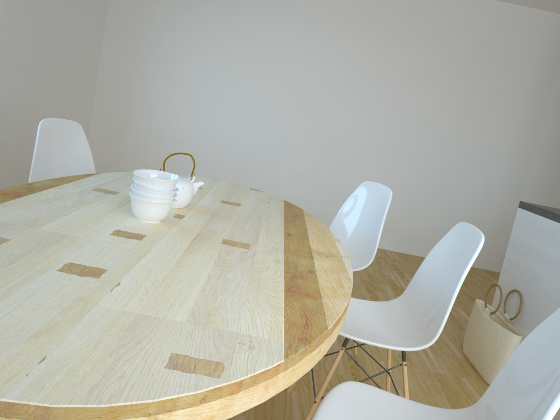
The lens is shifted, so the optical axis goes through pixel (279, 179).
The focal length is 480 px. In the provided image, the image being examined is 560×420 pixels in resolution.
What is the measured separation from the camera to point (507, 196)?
5.06 meters

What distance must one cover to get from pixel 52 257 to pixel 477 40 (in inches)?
188

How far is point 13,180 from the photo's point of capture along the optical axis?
12.3ft

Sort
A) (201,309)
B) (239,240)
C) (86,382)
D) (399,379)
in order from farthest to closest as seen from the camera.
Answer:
(399,379)
(239,240)
(201,309)
(86,382)

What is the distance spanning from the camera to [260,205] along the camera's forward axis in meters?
2.25

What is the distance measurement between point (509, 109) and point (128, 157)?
396 centimetres

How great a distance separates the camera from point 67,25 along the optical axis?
4.09 meters

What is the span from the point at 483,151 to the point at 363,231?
2.95 m

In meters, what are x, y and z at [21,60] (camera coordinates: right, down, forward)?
(-1.87, -0.86, 3.50)

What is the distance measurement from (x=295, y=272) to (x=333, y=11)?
13.2 feet

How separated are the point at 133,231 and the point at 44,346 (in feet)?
2.32

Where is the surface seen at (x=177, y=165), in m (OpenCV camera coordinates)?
(-1.07, -0.15, 5.05)

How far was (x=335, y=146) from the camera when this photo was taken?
16.5 ft

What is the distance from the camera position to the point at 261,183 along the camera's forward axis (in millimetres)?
5066

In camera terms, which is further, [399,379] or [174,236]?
[399,379]

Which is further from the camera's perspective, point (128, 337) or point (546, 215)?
point (546, 215)

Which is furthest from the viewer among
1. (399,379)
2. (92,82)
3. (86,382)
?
(92,82)

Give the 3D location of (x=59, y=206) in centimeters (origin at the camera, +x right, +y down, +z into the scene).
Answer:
(-71, 9, 155)

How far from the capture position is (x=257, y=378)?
808 millimetres

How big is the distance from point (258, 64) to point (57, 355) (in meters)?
4.42

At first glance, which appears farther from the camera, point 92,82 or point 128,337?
point 92,82

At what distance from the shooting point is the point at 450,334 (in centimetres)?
312

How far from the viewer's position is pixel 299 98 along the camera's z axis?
4953 millimetres
